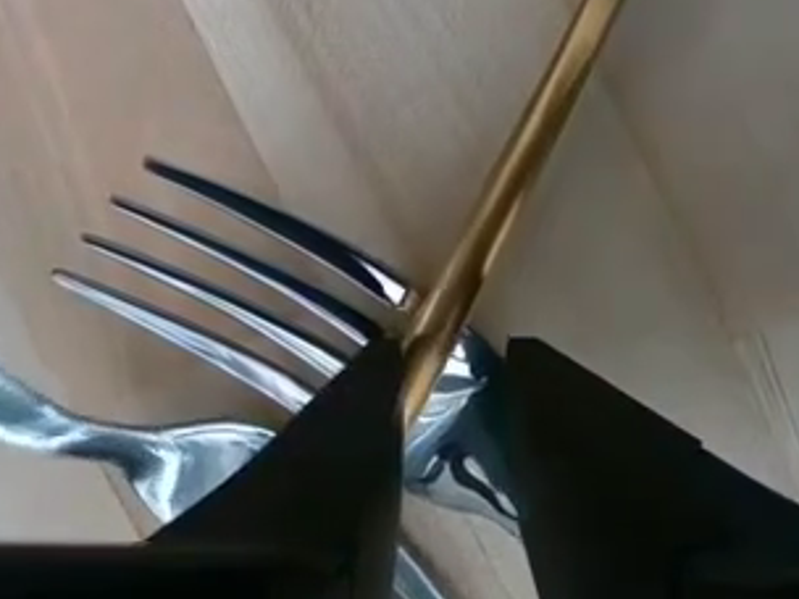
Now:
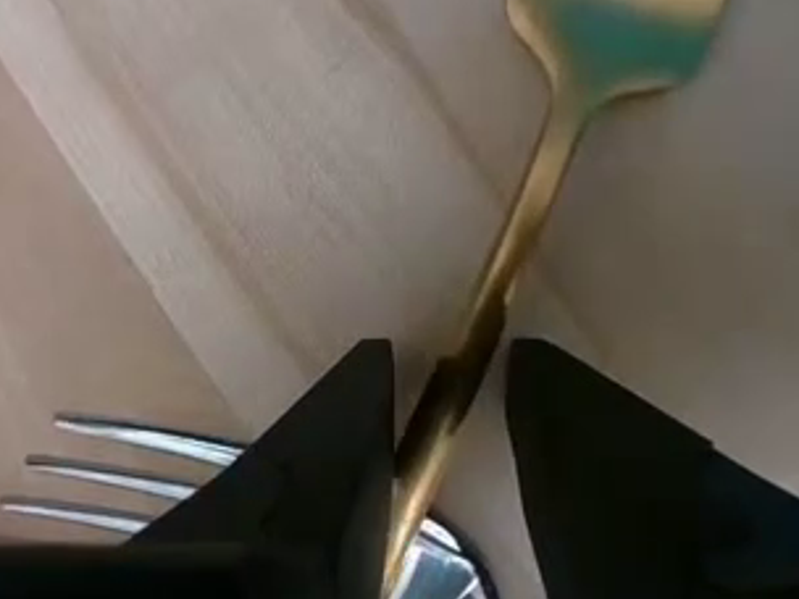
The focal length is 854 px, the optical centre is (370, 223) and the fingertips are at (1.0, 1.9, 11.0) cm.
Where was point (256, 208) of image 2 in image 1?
out of view
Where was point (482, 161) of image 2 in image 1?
out of view
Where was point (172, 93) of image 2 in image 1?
out of view
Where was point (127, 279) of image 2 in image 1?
[186, 38]
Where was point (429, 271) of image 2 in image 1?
[488, 63]
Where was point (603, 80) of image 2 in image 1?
out of view
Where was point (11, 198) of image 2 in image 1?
out of view
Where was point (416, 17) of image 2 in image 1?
out of view
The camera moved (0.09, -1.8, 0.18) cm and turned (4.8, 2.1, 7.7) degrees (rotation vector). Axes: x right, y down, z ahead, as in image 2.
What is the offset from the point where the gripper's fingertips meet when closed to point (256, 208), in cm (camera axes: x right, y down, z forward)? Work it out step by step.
In image 1: out of view, so can't triangulate
Depth ≈ 10.6 cm
Right of the camera = (x − centre x) × depth / focal length = (256 − 370) × 10.6 / 854 = -1.4 cm
Down from the camera = (y − centre y) × depth / focal length = (208 − 223) × 10.6 / 854 = -0.2 cm
From the fingertips = (right, down, depth) − fingertips = (-1.4, -0.2, 10.6) − (1.0, 1.9, 11.0) = (-2.4, -2.1, -0.4) cm
Is that point where the fingertips would close? no
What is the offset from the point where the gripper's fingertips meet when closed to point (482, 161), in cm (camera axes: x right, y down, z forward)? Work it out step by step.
In image 1: out of view, so can't triangulate
Depth ≈ 10.0 cm
Right of the camera = (x − centre x) × depth / focal length = (482 − 370) × 10.0 / 854 = 1.3 cm
Down from the camera = (y − centre y) × depth / focal length = (161 − 223) × 10.0 / 854 = -0.7 cm
From the fingertips = (right, down, depth) − fingertips = (1.3, -0.7, 10.0) − (1.0, 1.9, 11.0) = (0.3, -2.6, -1.0) cm
Is that point where the fingertips would close? no
